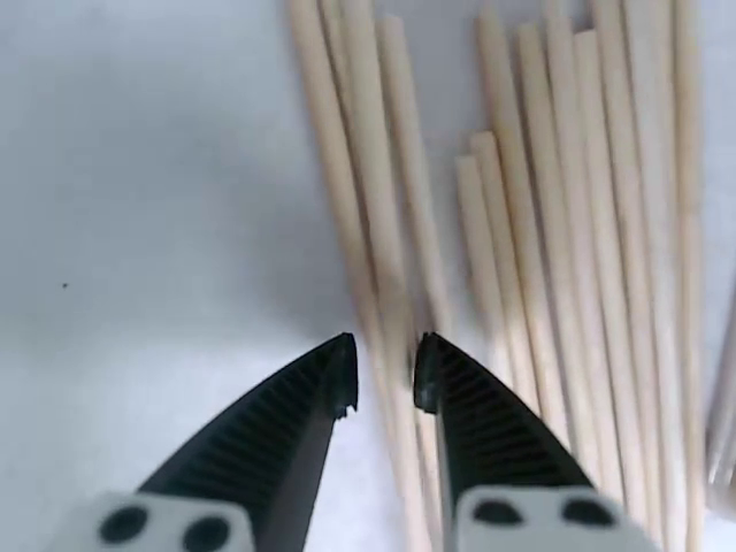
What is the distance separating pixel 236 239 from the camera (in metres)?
0.117

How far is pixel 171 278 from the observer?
0.117 meters

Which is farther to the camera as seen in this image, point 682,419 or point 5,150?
point 682,419

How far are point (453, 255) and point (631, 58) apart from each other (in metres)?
0.060

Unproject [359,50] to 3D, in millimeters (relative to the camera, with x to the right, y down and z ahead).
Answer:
(-4, -48, 110)

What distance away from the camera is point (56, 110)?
0.348 ft

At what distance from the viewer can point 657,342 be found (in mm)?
135

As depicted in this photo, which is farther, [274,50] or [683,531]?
[683,531]

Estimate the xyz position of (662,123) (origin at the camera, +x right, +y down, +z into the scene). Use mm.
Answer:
(67, -36, 122)

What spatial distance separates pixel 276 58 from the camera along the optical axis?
0.110 m

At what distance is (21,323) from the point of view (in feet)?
0.376

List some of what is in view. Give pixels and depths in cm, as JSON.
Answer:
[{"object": "white table", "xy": [138, 171], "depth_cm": 11.1}]

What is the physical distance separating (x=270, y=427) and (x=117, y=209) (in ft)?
0.189

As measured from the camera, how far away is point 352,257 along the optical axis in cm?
12.0

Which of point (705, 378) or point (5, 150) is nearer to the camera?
point (5, 150)

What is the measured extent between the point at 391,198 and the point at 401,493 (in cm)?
7.7

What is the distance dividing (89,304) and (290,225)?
4.8 cm

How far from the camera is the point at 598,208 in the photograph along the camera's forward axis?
12.4 cm
